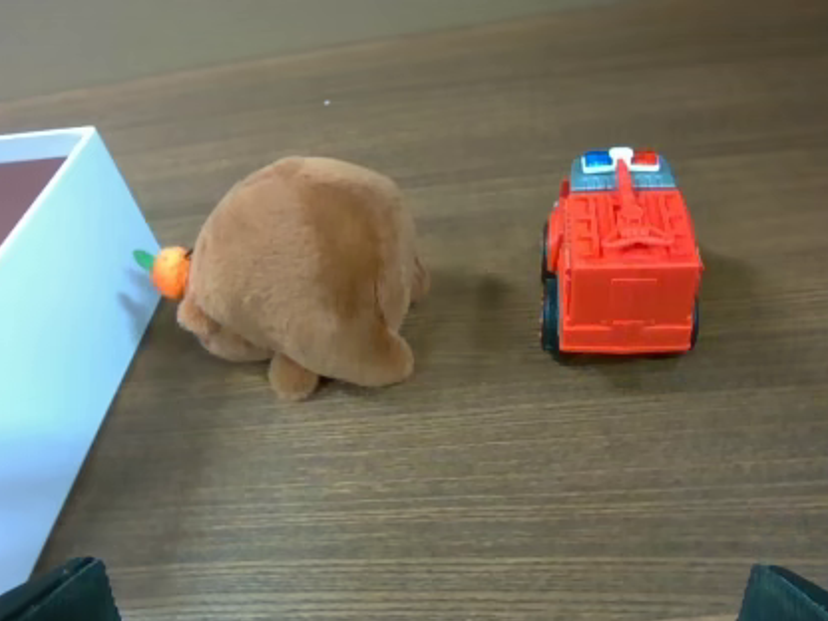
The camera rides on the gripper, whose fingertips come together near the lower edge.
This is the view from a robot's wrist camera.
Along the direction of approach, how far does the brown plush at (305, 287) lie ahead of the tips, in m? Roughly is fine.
0.17 metres

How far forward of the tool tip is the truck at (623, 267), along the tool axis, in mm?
151 millimetres

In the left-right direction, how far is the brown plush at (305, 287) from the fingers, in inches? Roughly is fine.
left: 2 inches

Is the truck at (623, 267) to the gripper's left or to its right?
right

